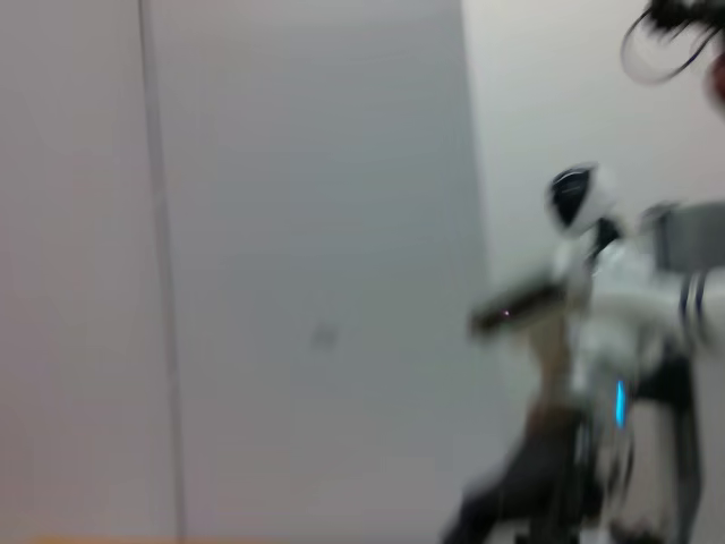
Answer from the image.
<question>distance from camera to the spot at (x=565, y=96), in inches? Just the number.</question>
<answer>87.2</answer>
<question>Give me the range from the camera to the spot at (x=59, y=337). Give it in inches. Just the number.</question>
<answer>25.8</answer>
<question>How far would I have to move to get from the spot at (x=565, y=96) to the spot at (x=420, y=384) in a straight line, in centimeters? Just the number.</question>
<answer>167.9</answer>
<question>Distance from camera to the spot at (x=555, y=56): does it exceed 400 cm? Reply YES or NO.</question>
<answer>NO</answer>
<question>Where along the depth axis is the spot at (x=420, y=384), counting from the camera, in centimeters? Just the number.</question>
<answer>80.7</answer>
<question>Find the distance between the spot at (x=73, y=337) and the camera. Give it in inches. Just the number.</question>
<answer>26.6</answer>
